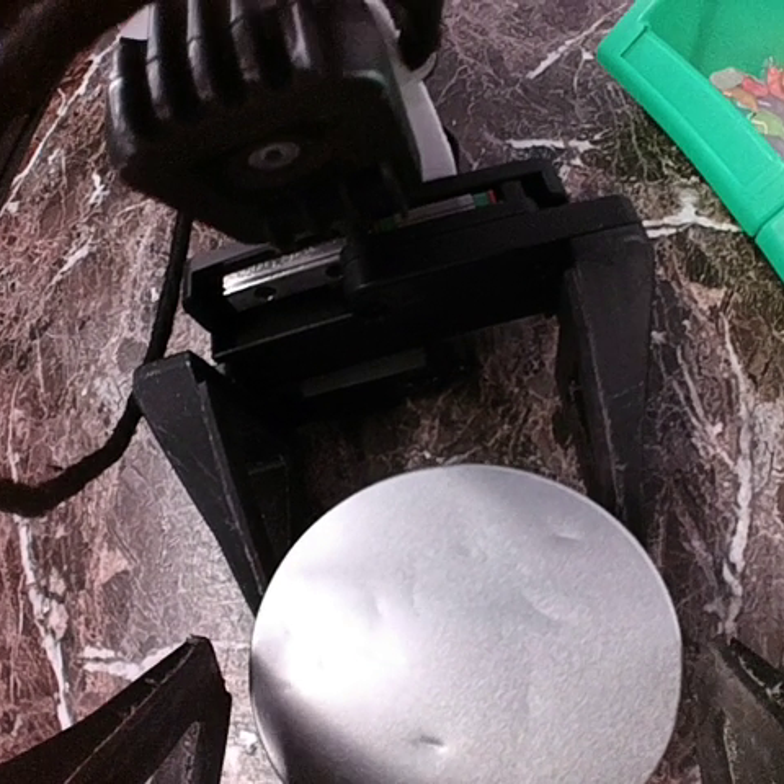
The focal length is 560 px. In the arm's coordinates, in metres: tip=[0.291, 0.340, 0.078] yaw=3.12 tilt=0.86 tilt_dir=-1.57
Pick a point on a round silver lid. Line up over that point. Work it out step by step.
Round silver lid: at (467, 628)
Going straight down, the gripper lands at: (460, 677)
Offset right in the image ≈ 0.002 m
Offset up in the image ≈ 0.009 m
Image right, in the arm's axes = (cos(yaw), sin(yaw)) = (cos(3.12), sin(3.12)) = (-1.000, 0.022)
Image up, in the arm's axes = (-sin(yaw), cos(yaw)) = (-0.022, -1.000)
Move = offset right × image right + offset up × image up = 0.002 × (-1.000, 0.022) + 0.009 × (-0.022, -1.000) = (-0.002, -0.009) m
Goal = tip + move = (0.291, 0.340) + (-0.002, -0.009) = (0.289, 0.331) m
Length of the move = √((-0.002)² + (-0.009)²) = 0.009 m
Lined up already (within 0.02 m)? 0.009 < 0.02, so yes
